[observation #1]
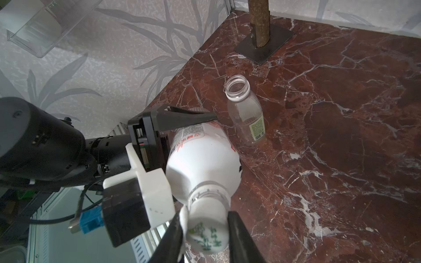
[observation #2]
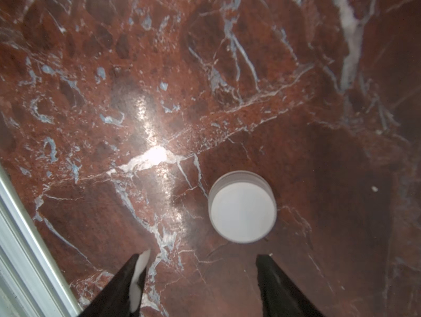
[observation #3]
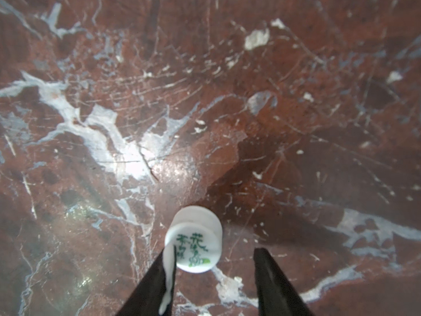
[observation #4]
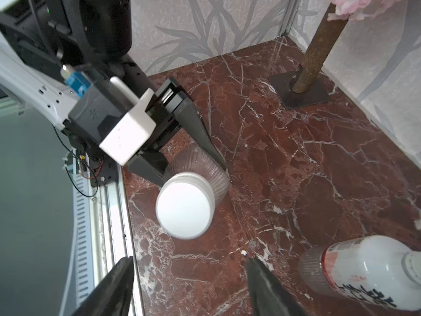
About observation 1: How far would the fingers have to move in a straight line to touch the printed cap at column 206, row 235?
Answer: 1.6 centimetres.
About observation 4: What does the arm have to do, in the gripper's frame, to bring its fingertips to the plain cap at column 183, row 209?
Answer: Left by 0.4 centimetres, then up by 0.4 centimetres, then forward by 3.5 centimetres.
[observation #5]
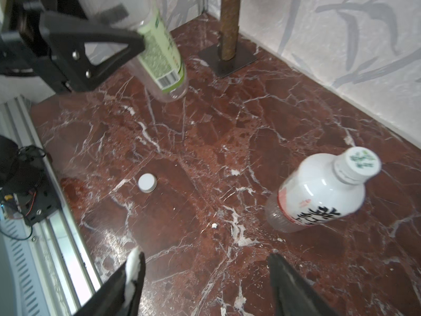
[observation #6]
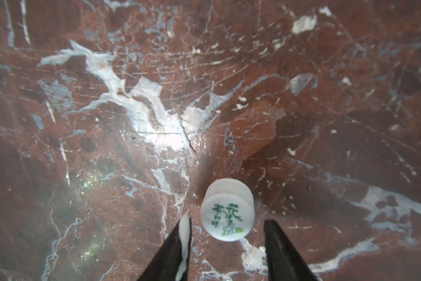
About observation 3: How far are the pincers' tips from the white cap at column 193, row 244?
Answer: 1.2 centimetres.
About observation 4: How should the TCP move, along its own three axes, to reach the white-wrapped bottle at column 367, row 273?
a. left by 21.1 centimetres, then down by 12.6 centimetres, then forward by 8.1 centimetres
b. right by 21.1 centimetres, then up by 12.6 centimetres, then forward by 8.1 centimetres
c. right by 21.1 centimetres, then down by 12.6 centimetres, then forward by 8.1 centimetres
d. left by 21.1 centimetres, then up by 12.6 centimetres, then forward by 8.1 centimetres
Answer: c.
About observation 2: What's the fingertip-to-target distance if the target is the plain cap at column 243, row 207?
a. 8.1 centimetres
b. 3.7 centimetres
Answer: b.
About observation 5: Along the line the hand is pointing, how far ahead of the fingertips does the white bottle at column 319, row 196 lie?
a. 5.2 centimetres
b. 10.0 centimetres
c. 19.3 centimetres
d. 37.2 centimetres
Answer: b.
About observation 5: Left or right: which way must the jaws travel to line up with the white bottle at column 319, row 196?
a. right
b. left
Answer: a.
